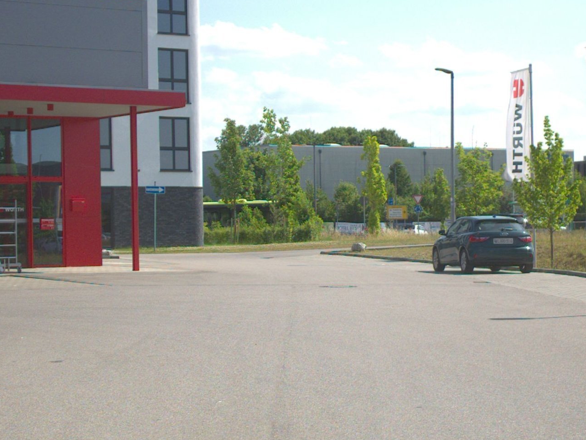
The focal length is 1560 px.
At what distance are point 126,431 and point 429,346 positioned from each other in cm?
699

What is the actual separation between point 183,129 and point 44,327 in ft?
176

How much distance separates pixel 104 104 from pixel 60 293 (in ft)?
36.9

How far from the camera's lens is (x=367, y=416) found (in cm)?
1142

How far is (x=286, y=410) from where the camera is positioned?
11867 millimetres

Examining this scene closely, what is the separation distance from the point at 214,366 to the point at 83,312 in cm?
864

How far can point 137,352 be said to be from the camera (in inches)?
658

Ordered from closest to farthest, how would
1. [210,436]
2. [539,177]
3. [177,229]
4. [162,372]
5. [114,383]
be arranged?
[210,436]
[114,383]
[162,372]
[539,177]
[177,229]

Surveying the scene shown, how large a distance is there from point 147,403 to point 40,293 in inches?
644

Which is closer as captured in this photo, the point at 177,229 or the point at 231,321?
the point at 231,321

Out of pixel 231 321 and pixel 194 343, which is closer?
pixel 194 343

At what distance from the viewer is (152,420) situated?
11354 mm

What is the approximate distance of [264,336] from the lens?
61.2 feet

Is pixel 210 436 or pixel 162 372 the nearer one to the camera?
pixel 210 436

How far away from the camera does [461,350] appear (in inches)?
650

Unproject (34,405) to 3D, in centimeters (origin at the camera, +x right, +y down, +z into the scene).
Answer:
(-201, 144, 1218)

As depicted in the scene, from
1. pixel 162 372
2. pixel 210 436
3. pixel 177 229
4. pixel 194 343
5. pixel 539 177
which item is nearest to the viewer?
pixel 210 436

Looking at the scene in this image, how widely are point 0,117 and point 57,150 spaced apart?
609 cm

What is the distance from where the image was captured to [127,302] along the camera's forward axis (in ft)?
83.1

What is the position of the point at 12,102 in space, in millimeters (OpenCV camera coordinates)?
(-6789, -2811, 37998)

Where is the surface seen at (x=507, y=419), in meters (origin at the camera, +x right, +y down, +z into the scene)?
(1.54, 1.42, 11.19)

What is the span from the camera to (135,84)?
126 ft

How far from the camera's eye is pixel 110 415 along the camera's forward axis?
11587 millimetres
